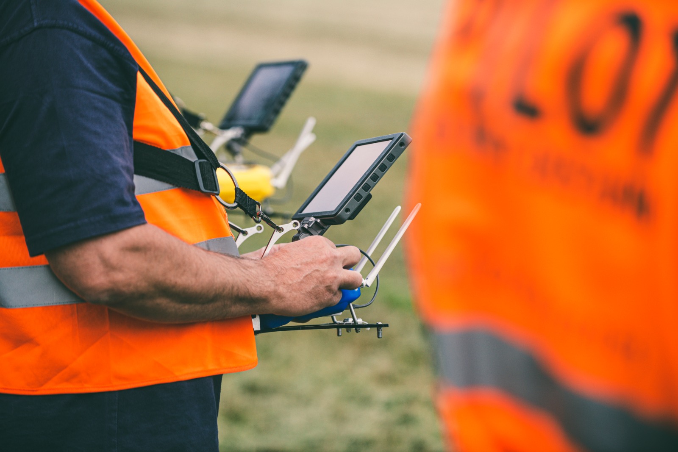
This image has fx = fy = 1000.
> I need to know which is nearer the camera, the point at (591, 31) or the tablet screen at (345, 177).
point at (591, 31)
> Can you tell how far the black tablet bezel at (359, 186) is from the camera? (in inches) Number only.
47.9
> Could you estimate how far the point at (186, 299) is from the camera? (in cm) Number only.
108.6
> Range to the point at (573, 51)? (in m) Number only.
0.783
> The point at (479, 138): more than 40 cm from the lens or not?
Yep.
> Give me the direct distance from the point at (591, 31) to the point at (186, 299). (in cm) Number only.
53.0
